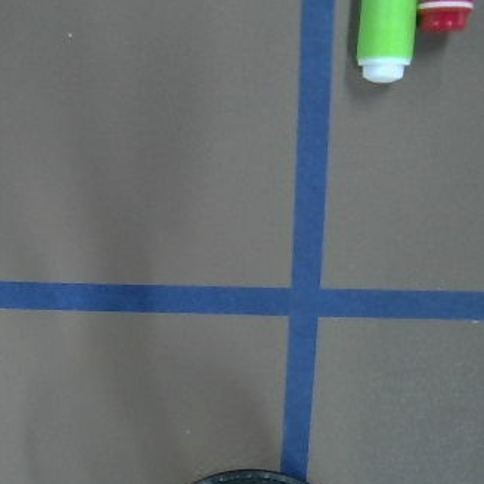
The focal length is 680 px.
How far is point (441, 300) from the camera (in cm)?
23.2
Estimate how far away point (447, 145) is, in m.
0.217
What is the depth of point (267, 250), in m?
0.231
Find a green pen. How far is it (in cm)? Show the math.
Location: (378, 62)
Edges: (358, 31), (414, 36)
Size in the image = sqrt((414 - 358)^2 + (36 - 31)^2) = 56 px
True size ≈ 1.6 cm
Distance from the camera = focal length * true size / size in the image = 680 * 1.6 / 56 = 19.4 cm
